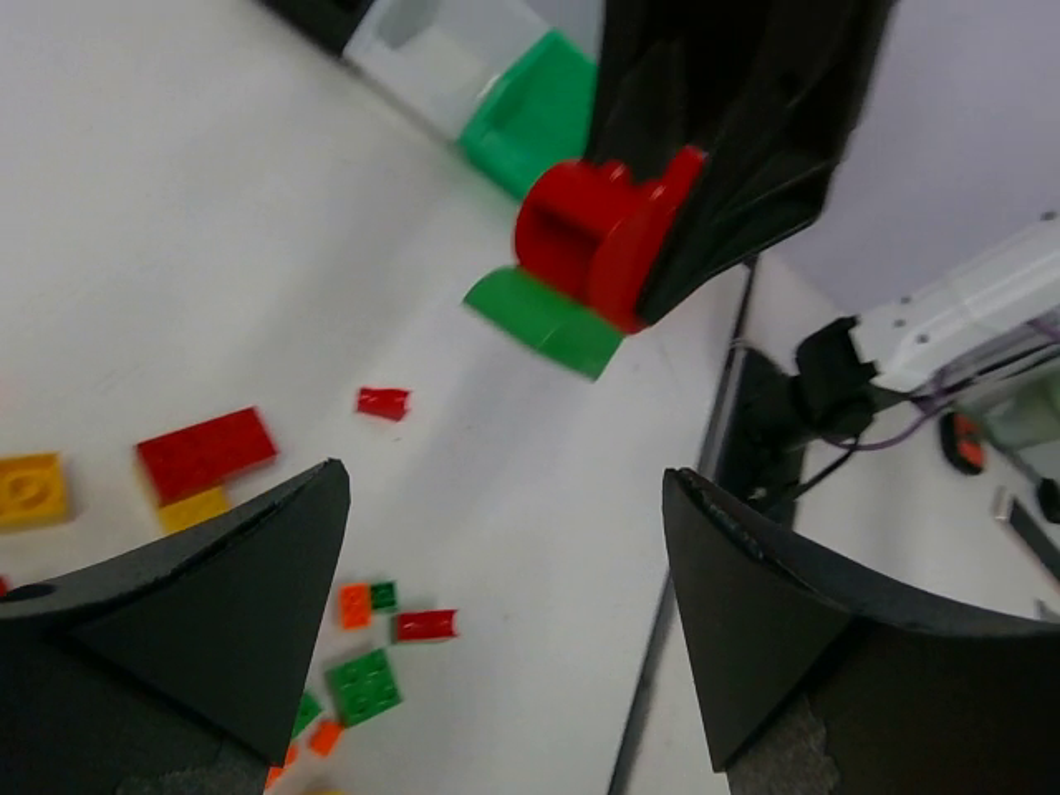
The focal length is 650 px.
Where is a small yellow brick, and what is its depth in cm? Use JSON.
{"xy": [30, 479], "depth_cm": 31.4}
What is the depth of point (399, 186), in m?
0.56
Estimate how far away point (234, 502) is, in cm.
37.3
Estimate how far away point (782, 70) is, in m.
0.18
